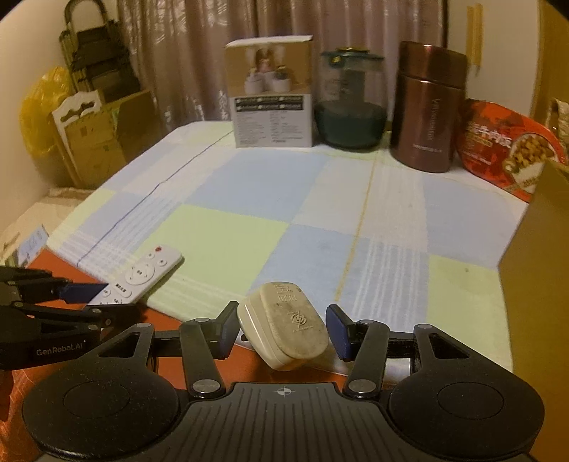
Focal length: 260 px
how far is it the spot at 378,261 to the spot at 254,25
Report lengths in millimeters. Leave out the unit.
1317
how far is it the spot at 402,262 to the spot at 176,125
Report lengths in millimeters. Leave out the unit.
1700
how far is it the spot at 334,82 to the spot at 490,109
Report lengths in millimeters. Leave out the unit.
257
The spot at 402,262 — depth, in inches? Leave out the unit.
9.1
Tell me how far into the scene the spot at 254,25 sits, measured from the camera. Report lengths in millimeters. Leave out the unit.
950
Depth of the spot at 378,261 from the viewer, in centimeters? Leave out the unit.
23.4
